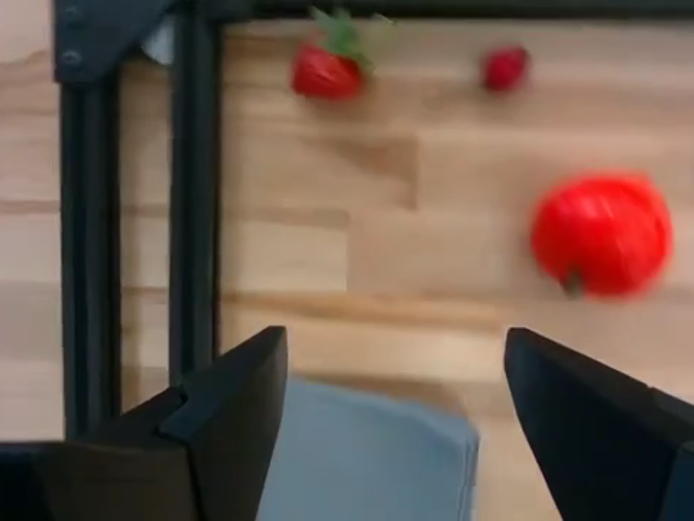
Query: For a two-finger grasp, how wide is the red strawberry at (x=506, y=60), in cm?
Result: 2.1 centimeters, roughly.
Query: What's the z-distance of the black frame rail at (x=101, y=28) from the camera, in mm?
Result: It's roughly 218 millimeters from the lens.
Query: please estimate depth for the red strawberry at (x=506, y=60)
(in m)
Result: Roughly 0.226 meters.
